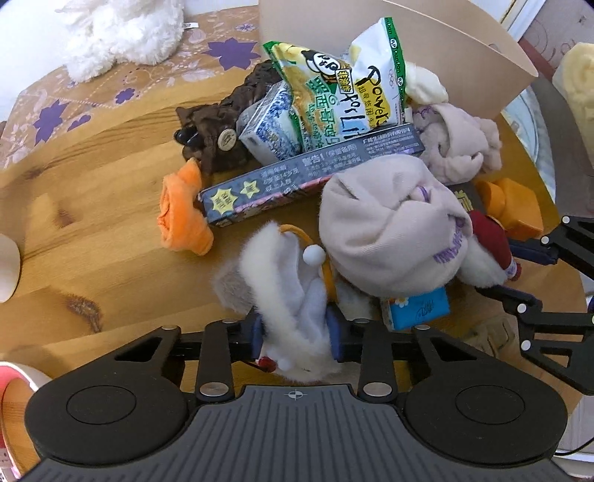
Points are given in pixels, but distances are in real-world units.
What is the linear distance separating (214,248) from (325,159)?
102 millimetres

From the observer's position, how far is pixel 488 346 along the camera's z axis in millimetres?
151

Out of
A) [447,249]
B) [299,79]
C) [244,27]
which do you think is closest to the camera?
[447,249]

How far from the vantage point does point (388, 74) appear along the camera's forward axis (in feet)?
0.54

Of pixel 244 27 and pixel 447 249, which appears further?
pixel 244 27

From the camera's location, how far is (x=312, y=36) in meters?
0.19

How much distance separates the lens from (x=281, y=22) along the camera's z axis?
184 mm

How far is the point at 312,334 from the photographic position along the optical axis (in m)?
0.12

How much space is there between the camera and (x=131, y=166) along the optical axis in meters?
0.21

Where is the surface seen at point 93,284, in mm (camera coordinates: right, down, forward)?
(-159, 30, 171)

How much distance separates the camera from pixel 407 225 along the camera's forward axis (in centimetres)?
12.0

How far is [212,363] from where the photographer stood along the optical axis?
0.07 meters

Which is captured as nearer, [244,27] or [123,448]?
[123,448]

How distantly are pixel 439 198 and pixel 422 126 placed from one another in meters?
0.13

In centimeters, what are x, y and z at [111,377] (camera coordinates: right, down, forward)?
(-5.1, 3.6, 5.6)

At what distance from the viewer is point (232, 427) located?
0.05m

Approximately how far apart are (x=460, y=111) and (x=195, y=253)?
9.80 inches

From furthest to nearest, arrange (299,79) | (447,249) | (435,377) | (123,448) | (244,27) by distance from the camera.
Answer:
(244,27)
(299,79)
(447,249)
(435,377)
(123,448)

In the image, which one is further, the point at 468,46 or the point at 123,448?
the point at 468,46

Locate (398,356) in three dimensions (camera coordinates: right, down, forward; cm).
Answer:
(3.6, 3.9, 8.7)

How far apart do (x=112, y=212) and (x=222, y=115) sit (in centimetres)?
12.1

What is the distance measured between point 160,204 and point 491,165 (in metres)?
0.30

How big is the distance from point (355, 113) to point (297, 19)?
10.8cm
